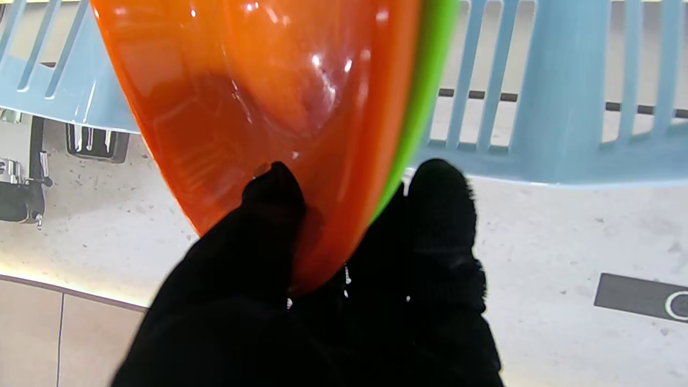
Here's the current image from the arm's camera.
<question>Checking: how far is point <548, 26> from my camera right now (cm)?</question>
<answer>20 centimeters</answer>
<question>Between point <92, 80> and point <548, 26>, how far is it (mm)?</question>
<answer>382 millimeters</answer>
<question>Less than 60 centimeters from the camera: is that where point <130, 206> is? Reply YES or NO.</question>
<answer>YES</answer>
